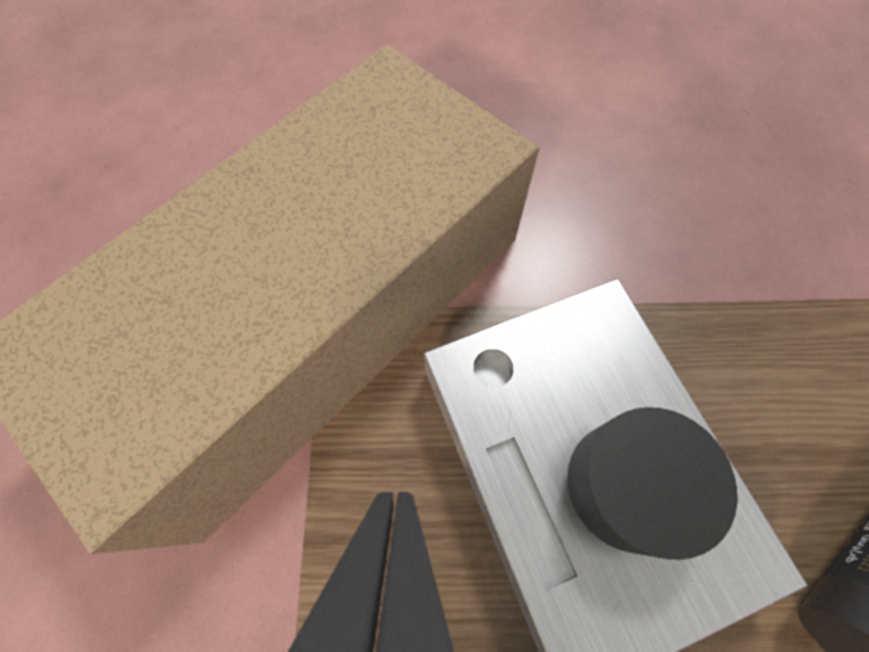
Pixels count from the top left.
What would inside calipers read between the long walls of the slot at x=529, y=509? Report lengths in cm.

1.2cm

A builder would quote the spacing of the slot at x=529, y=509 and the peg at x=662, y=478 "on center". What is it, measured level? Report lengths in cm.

3.8cm

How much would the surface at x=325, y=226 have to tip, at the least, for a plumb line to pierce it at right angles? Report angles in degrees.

0°

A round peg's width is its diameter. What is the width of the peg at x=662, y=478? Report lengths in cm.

4.5cm

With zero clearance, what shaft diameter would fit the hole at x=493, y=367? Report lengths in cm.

1.7cm

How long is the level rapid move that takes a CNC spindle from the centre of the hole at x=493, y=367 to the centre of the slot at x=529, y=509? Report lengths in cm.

5.4cm

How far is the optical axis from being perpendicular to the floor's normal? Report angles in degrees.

67°

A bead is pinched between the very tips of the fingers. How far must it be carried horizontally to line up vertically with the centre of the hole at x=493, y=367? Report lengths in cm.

6.1cm

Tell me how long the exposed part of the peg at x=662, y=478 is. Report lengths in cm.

2.7cm

